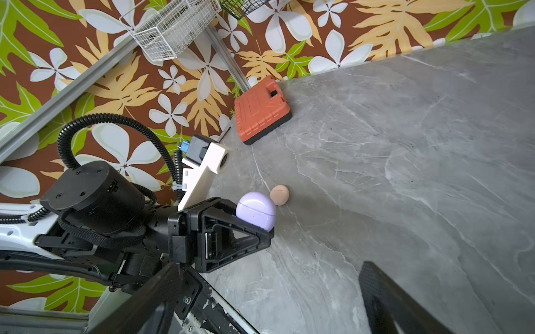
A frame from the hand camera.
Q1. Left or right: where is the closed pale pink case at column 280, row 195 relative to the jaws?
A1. The side of the gripper that the closed pale pink case at column 280, row 195 is on is the right.

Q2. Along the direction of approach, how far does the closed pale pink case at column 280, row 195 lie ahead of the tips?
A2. In the gripper's forward direction, the gap from the tips to the closed pale pink case at column 280, row 195 measures 0.307 meters.

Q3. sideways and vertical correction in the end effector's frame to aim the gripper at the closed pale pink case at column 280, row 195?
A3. The alignment correction needed for the closed pale pink case at column 280, row 195 in the tool frame is 0.030 meters right and 0.168 meters down.

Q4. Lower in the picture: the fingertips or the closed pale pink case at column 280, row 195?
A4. The fingertips are lower in the picture.

